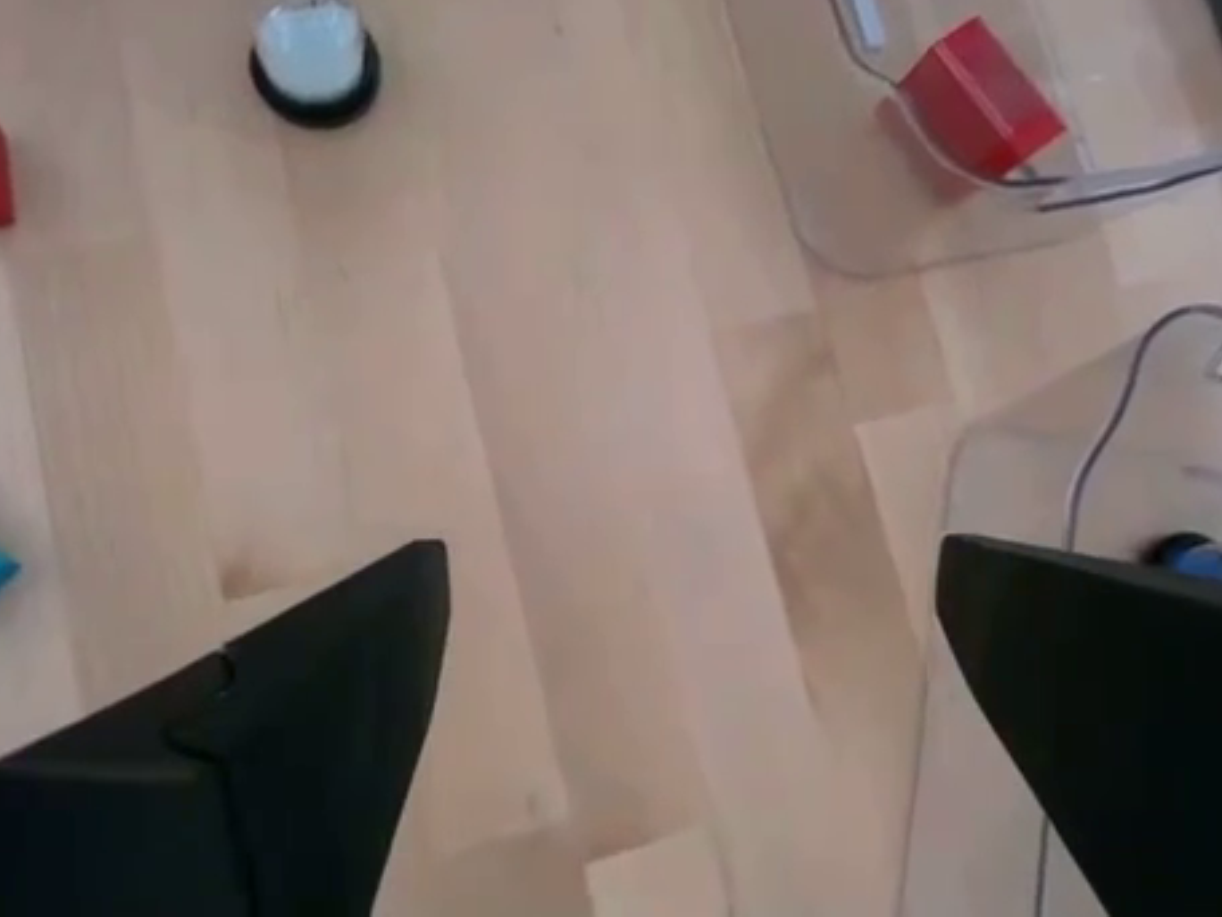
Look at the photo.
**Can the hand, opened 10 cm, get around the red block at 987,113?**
Yes.

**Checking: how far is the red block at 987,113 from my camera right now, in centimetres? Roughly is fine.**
I'd estimate 32 cm.

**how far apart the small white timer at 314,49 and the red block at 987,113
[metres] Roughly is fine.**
About 0.24 m apart.

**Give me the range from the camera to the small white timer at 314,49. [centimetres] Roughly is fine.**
30 cm.

